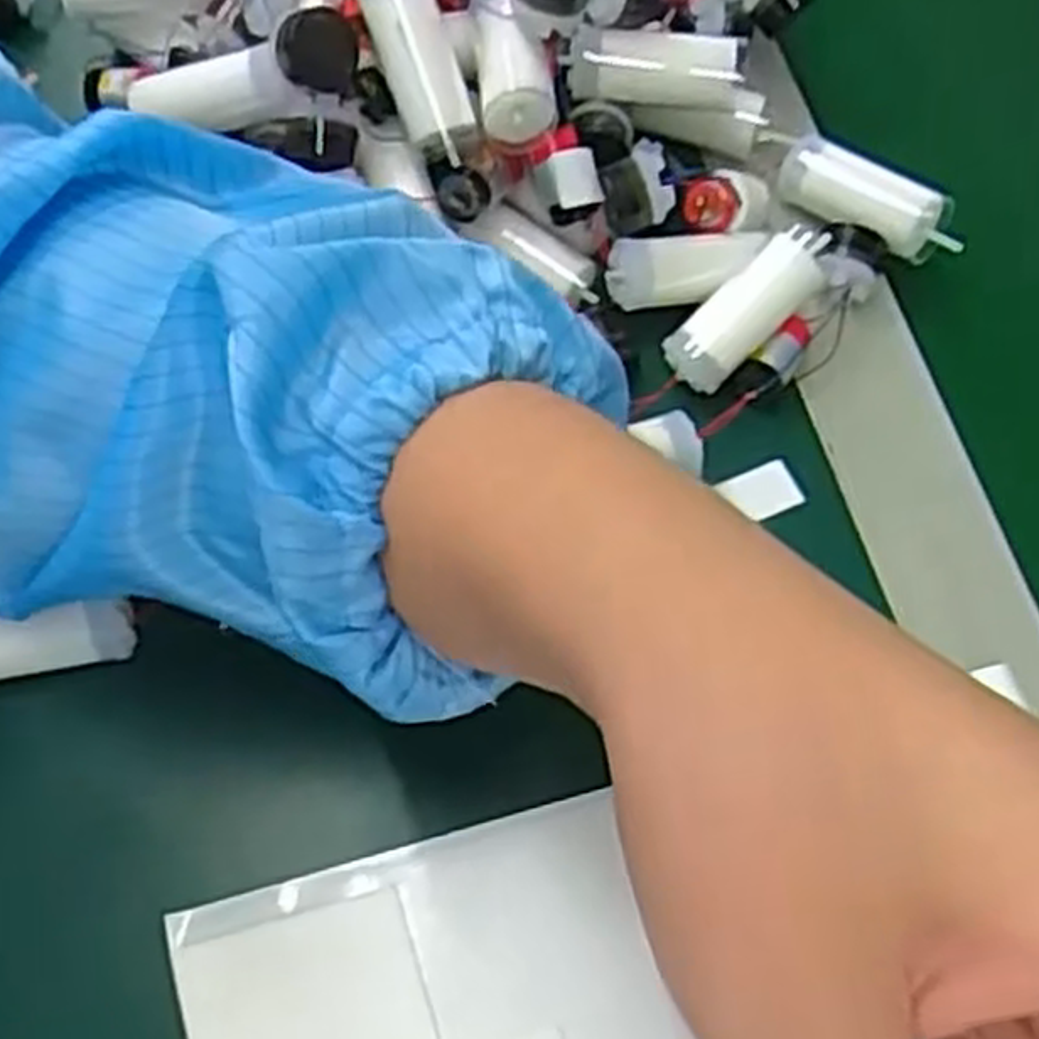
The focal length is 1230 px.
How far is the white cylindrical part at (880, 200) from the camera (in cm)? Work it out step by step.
Endpoints: (781, 161), (963, 247)
Actual size ≈ 6.1 cm
Size in the image = √((963 − 781)² + (247 − 161)²) = 201 px
Depth = focal length × actual size / size in the image = 1230 × 6.1 / 201 = 37.3 cm
